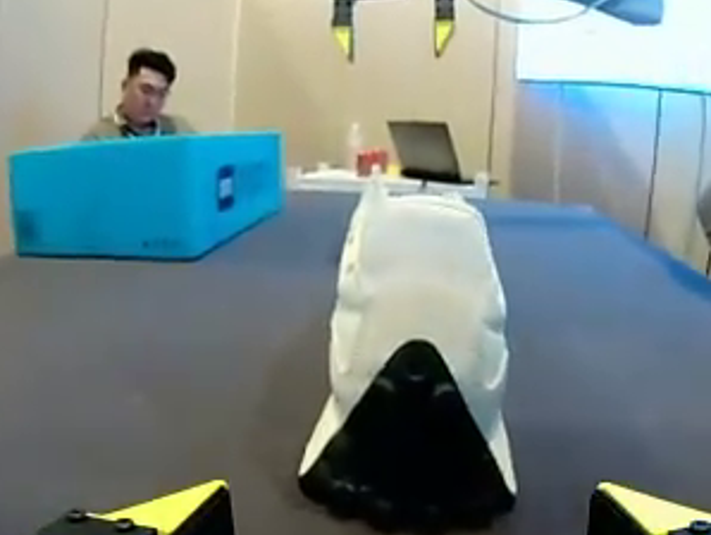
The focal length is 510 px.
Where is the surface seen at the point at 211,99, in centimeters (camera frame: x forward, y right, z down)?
(268.9, -83.5, -95.6)

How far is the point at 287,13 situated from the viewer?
2530 mm

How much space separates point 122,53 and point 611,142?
8.242 ft

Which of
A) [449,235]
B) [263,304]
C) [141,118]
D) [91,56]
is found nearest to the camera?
[449,235]

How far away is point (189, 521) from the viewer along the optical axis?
82 millimetres

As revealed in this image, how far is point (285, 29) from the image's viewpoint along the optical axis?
100.79 inches

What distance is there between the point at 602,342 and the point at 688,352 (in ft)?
0.245

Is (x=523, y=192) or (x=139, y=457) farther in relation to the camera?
(x=523, y=192)

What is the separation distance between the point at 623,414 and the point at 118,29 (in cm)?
280.6

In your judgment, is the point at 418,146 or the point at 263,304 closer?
the point at 263,304

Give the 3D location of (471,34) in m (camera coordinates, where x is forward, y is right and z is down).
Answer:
(2.266, 0.541, -1.161)

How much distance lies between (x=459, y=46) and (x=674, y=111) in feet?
3.544

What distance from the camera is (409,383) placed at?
0.157 meters

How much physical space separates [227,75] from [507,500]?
2930 mm

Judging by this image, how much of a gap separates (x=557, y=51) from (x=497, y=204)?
1.234 metres

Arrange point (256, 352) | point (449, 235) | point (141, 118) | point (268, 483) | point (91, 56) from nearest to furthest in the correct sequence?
point (449, 235) → point (268, 483) → point (256, 352) → point (141, 118) → point (91, 56)

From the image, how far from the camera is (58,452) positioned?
212 mm

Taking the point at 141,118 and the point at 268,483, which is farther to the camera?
the point at 141,118

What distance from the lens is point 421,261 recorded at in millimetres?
164

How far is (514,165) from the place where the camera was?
2.345m

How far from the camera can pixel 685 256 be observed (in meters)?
1.965

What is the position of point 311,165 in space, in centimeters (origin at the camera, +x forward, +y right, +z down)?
(268.9, -24.4, -54.7)

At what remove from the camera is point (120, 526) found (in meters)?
0.072
